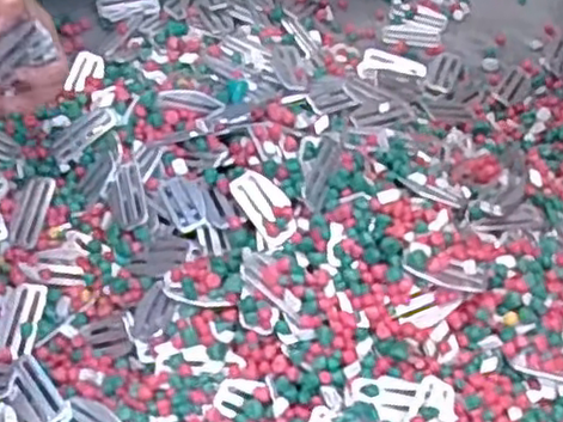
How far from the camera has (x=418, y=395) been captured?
0.523 meters

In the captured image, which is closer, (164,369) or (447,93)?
(164,369)

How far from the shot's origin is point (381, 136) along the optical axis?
631 mm

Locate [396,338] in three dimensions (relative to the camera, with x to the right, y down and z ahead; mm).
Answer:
(76, 85, 533)

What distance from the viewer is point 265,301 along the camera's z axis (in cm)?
53.6

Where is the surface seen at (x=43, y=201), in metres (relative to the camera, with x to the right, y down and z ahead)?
(-0.191, -0.008, 0.639)

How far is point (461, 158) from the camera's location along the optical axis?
678 mm

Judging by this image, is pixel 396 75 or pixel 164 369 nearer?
pixel 164 369

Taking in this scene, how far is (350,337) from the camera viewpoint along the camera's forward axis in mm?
536

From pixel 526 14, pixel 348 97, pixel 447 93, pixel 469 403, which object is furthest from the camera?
pixel 526 14

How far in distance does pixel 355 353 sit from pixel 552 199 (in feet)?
0.851

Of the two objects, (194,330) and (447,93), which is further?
(447,93)

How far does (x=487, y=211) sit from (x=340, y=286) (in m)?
0.158

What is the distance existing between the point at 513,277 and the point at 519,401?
0.090 m

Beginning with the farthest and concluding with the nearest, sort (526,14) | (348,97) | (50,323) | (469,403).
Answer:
(526,14), (348,97), (50,323), (469,403)

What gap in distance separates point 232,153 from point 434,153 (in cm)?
16.6

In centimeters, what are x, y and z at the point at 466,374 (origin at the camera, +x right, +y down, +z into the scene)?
(12.4, 10.9, 53.5)

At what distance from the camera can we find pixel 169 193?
610 millimetres

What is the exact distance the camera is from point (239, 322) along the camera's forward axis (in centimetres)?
53.7

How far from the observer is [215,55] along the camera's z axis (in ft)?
2.339

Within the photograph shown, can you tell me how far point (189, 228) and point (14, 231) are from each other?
0.488 ft

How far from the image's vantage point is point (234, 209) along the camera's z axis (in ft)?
1.936

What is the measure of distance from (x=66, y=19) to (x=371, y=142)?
0.341 m
